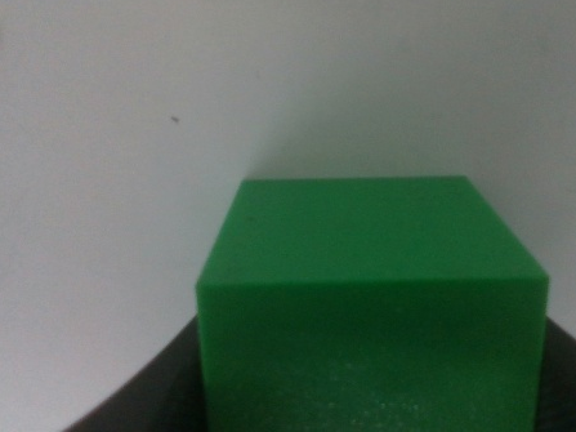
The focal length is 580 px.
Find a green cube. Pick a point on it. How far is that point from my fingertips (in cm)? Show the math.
Where the fingertips would meet: at (372, 343), depth ≈ 11.9 cm
Green cube: at (371, 288), depth ≈ 8.6 cm
Ahead = object depth − fingertip depth = 8.6 − 11.9 = -3.3 cm
Right of the fingertips ≈ -0.1 cm
Down from the fingertips ≈ -1.6 cm
Distance = √(ahead² + right² + down²) = √((-3.3)² + (-0.1)² + (-1.6)²) = 3.7 cm
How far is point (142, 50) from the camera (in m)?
0.122
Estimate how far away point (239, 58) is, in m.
0.124
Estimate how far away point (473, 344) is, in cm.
8.9
